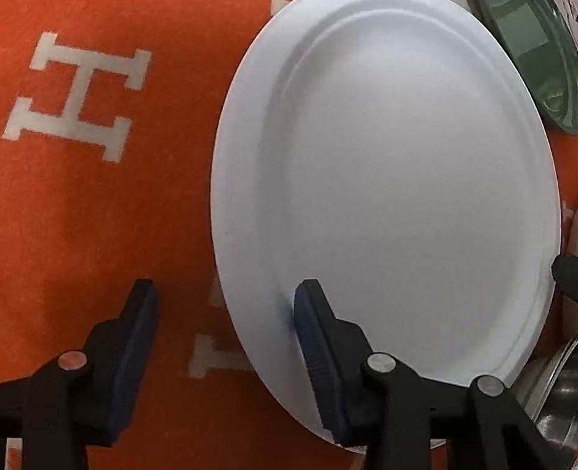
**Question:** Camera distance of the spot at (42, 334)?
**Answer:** Approximately 10.4cm.

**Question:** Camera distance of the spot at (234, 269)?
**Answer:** Approximately 11.3cm.

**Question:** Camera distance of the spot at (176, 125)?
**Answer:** Approximately 12.5cm.

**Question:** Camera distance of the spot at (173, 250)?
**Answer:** Approximately 12.4cm.

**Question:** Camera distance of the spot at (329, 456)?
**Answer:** Approximately 14.9cm.

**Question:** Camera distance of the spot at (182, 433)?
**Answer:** Approximately 12.3cm.

